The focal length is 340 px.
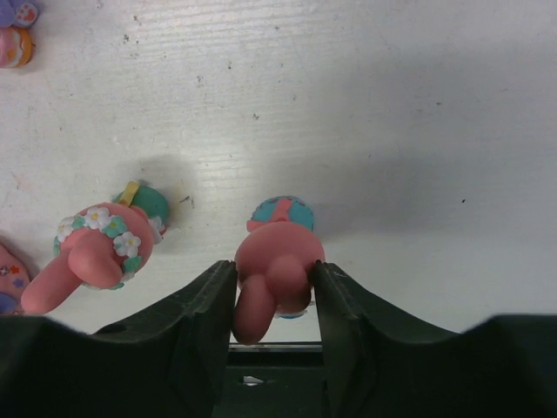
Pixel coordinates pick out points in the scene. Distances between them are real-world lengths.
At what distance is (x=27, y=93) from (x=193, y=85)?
90mm

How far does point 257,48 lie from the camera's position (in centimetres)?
15.8

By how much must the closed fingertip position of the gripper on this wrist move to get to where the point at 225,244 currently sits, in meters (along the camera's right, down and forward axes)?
(-0.027, 0.003, 0.052)

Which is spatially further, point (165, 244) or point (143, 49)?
point (165, 244)

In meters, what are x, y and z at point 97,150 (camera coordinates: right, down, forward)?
(-0.097, -0.031, 0.185)

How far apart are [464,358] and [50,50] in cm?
20.8

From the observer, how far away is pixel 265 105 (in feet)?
0.550

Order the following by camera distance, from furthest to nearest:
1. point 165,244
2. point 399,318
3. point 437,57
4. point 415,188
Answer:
1. point 165,244
2. point 415,188
3. point 437,57
4. point 399,318

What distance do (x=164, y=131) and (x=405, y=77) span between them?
0.396 feet

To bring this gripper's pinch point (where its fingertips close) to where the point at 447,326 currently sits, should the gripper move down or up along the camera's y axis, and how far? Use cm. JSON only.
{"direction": "down", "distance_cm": 5.4}

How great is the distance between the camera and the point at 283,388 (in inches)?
9.68

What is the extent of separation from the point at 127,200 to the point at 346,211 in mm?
115

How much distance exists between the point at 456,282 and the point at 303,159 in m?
0.114

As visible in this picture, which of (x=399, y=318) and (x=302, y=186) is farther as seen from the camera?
(x=302, y=186)

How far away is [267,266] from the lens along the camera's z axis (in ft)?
0.449

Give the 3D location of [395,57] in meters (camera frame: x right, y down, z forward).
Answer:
(0.054, -0.068, 0.153)

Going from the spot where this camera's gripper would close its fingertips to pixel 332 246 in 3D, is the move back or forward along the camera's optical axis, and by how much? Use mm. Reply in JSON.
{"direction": "forward", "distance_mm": 45}

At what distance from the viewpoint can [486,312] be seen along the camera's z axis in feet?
0.663

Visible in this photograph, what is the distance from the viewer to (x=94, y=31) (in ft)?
0.531

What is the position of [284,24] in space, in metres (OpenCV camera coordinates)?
(0.003, -0.082, 0.153)

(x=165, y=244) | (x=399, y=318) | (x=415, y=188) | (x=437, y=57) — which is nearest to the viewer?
(x=399, y=318)

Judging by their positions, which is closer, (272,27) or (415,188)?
(272,27)

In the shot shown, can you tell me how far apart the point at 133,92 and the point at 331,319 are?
14.5 cm

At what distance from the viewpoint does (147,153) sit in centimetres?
18.3

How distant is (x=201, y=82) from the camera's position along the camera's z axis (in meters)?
0.166

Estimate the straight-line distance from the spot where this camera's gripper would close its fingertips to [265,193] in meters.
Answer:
0.045

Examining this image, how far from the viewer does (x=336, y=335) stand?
88mm
